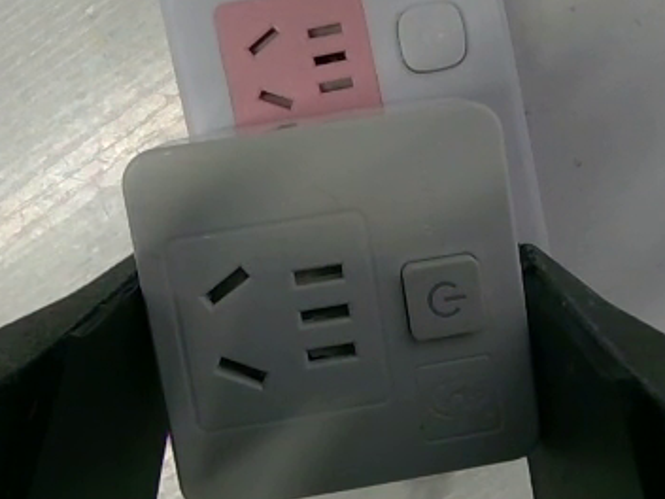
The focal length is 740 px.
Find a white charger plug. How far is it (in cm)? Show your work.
Position in the image: (331, 273)
Endpoints: (153, 335), (518, 272)
Size in pixels = √((518 − 153)² + (335 − 272)²) = 370 px
True size ≈ 5.7 cm
Distance = focal length × true size / size in pixels = 740 × 5.7 / 370 = 11.4 cm
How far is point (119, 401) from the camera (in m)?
0.106
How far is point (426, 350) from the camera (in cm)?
11.6
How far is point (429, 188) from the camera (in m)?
0.114
